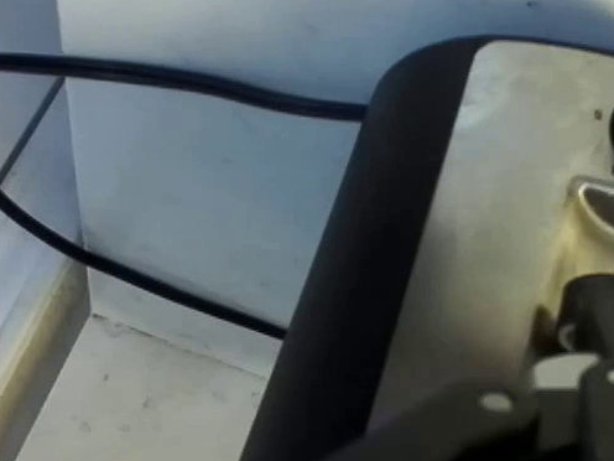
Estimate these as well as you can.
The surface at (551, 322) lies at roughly 18 centimetres from the camera.
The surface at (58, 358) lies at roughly 57 centimetres from the camera.
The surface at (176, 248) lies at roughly 44 centimetres from the camera.
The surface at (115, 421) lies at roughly 54 centimetres from the camera.
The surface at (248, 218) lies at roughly 39 centimetres from the camera.
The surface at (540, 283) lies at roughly 18 centimetres from the camera.
